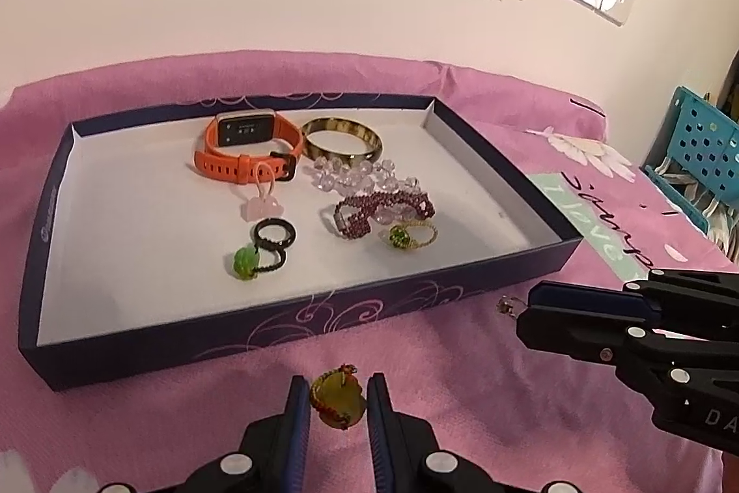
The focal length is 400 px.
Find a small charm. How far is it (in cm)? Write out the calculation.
Position in the image: (337, 398)
Edge pixels: (330, 371), (345, 429)
Apparent span = sqrt((345 - 330)^2 + (429 - 371)^2) = 60 px
Physical span: about 1.9 cm
Distance from the camera = focal length * physical span / apparent span = 400 * 1.9 / 60 = 12.7 cm
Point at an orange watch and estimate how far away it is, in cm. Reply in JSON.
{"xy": [232, 127], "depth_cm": 25.2}
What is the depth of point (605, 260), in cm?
26.2
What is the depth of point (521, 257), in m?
0.20
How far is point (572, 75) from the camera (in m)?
0.45
